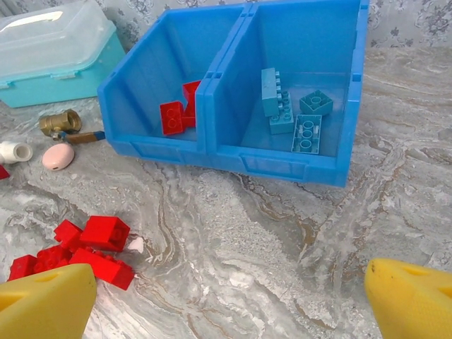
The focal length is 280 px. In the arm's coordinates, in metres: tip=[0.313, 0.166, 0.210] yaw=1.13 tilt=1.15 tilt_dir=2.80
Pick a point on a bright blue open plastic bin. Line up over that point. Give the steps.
Bright blue open plastic bin: at (282, 167)
Going straight down, the gripper lands: below the picture
Error right in the picture ≈ 0.030 m
Error up in the picture ≈ 0.160 m
Picture right, in the arm's axes = (cos(yaw), sin(yaw)) = (cos(1.13), sin(1.13)) = (0.427, 0.904)
Picture up, in the arm's axes = (-sin(yaw), cos(yaw)) = (-0.904, 0.427)
Move = error right × picture right + error up × picture up = 0.030 × (0.427, 0.904) + 0.160 × (-0.904, 0.427) = (-0.132, 0.095) m
Goal = tip + move = (0.313, 0.166) + (-0.132, 0.095) = (0.181, 0.261) m
Length of the move = √((-0.132)² + 0.095²) = 0.163 m
Lined up already (within 0.02 m)? 0.163 ≥ 0.02, so no
